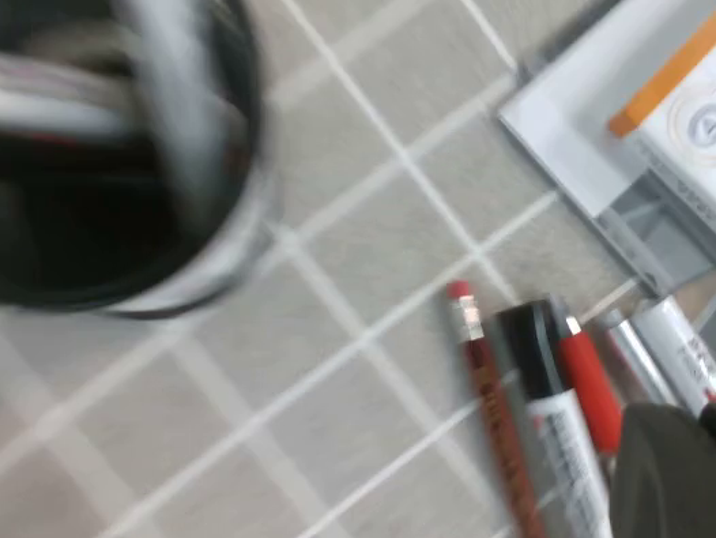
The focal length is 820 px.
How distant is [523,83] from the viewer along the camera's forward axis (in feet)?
0.90

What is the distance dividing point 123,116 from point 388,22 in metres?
0.11

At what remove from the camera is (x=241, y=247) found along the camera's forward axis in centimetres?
22.5

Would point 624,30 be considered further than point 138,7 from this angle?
Yes

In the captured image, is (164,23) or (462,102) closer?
(164,23)

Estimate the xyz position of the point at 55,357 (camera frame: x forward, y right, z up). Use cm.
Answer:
(26.8, -9.7, -2.9)

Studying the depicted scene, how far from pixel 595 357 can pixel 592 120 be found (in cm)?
7.7

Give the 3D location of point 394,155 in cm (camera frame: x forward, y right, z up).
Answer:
(27.2, 1.2, 3.7)

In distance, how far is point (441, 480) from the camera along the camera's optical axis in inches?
10.61

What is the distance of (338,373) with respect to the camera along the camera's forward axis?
0.27m

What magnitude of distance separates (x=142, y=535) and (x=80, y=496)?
0.02 metres

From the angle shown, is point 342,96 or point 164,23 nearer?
point 164,23

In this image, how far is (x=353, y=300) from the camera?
0.889ft

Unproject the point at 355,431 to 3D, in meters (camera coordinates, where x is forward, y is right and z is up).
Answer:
(0.270, -0.001, -0.053)

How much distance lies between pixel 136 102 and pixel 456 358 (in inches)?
5.24

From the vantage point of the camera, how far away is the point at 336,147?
27.2 cm

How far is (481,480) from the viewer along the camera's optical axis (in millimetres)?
270

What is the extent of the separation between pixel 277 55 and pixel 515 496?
164 mm

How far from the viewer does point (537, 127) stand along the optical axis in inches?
10.68

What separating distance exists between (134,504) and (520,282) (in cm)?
14.5

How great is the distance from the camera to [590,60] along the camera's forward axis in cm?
27.2
